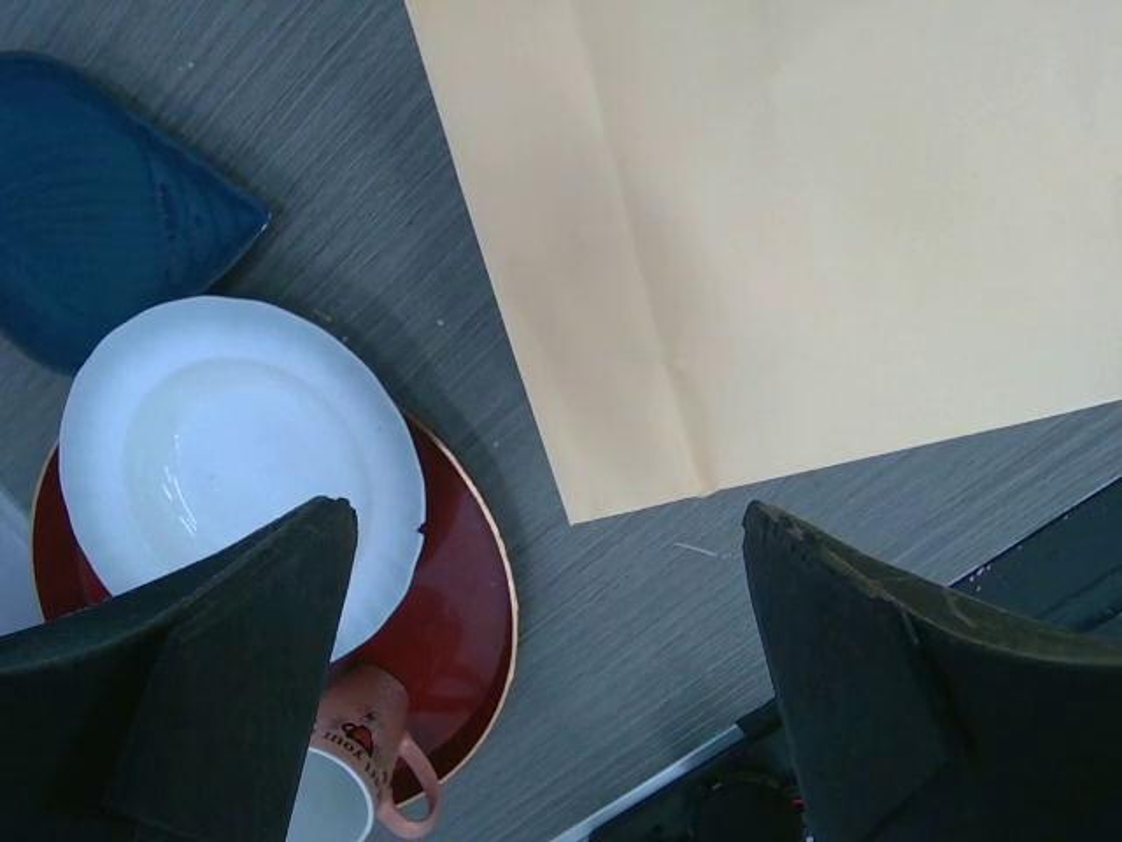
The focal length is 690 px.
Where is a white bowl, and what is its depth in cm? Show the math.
Pixel: (216, 413)
Edges: (65, 412), (424, 517)
Size in pixels = √((424 - 65)² + (517 - 412)²) = 374 px
True size ≈ 20.3 cm
Depth = focal length × true size / size in pixels = 690 × 20.3 / 374 = 37.5 cm
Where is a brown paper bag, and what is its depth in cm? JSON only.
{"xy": [796, 235], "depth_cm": 23.4}
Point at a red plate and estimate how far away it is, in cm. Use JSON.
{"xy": [449, 639], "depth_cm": 40.9}
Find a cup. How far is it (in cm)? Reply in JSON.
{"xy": [360, 737], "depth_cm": 35.6}
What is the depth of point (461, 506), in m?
0.377
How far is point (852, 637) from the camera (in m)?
0.094
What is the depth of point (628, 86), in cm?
23.0
